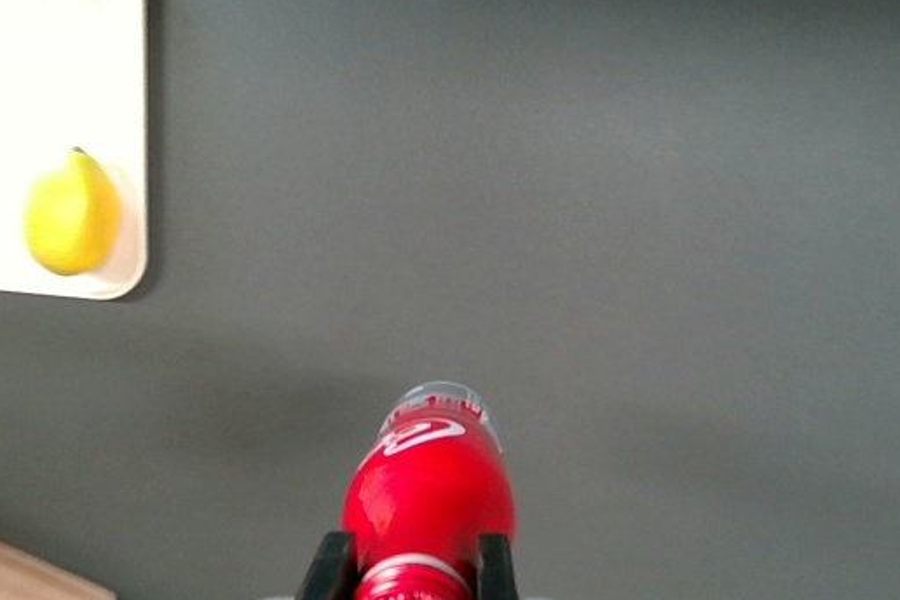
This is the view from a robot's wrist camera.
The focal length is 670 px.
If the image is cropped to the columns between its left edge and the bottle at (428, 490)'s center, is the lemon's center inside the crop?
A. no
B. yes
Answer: B.
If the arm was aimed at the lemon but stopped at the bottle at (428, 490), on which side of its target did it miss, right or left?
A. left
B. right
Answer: B.
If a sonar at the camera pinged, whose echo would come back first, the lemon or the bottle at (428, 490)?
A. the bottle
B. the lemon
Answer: A.
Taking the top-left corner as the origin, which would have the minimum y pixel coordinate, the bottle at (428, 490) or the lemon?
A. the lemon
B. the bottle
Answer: A.
